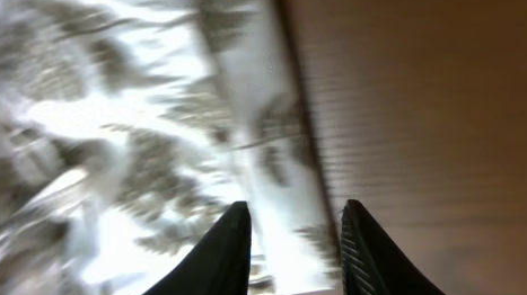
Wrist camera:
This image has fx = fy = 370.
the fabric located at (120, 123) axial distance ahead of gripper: 0.079 m
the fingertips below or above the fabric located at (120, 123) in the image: below
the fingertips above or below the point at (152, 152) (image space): below
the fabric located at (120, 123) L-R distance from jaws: left: 0.083 m
